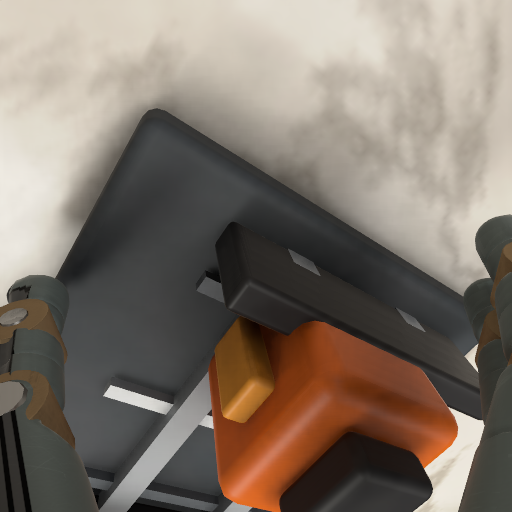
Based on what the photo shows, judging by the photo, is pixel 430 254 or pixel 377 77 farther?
pixel 430 254

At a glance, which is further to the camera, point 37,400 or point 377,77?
point 377,77

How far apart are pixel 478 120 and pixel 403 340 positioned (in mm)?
83

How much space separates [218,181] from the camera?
12.1 cm

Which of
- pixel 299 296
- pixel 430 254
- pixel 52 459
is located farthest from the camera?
pixel 430 254

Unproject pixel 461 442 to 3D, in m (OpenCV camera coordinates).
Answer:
(0.123, 0.111, 0.249)

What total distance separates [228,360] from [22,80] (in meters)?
0.098

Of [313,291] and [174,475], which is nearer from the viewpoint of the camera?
[313,291]

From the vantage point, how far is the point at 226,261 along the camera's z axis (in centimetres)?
11.4

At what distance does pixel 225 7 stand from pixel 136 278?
0.084m

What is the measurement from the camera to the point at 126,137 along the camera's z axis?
131mm

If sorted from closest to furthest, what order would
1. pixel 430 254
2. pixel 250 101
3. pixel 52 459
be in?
pixel 52 459 → pixel 250 101 → pixel 430 254

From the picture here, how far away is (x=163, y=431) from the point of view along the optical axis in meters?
0.157

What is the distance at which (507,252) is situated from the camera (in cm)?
9.1

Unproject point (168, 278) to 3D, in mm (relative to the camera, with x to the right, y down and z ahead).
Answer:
(-28, 7, 135)

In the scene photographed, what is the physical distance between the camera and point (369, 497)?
0.301 feet

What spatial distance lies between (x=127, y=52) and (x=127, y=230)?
0.166 ft

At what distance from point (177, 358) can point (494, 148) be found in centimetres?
14.0

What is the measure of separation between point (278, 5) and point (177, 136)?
0.158ft

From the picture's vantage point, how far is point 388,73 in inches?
5.29

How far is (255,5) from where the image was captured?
11.9cm

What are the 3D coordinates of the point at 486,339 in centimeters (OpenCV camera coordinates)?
(5.5, 2.0, 10.1)

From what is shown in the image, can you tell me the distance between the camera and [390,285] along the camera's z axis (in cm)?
15.2
